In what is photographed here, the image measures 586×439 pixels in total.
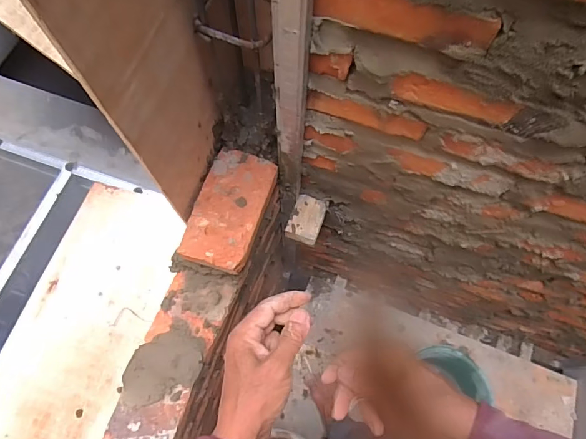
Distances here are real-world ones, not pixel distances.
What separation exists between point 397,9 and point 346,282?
1056mm

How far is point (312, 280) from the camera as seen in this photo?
1.28m

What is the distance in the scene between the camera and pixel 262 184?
2.033 feet

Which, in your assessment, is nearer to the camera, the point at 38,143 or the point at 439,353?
the point at 439,353

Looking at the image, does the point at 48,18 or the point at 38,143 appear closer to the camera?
the point at 48,18

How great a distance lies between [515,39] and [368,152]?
255 millimetres

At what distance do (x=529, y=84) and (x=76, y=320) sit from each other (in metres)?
1.16

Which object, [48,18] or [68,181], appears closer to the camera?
[48,18]

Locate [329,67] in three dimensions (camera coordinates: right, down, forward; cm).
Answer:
(4.1, -16.6, 43.0)

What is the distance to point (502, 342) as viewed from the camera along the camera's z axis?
1.24m

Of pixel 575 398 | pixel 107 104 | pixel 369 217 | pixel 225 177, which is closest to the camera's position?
pixel 107 104

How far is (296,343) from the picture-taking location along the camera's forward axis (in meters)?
0.36

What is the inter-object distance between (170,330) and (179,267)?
0.321 ft

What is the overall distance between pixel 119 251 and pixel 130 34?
93.8 cm

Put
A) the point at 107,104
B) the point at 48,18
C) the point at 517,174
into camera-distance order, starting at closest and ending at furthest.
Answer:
the point at 48,18 → the point at 107,104 → the point at 517,174

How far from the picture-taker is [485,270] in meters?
0.83

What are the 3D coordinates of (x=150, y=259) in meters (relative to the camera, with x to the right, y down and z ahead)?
(-0.409, 0.114, 1.165)

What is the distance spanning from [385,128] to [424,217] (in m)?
0.25

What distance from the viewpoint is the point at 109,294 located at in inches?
44.41

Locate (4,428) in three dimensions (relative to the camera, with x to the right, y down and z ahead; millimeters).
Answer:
(-709, 514, 1005)

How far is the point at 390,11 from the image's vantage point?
350 mm

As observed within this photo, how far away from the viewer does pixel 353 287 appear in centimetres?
132.0

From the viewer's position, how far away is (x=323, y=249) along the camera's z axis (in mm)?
1075
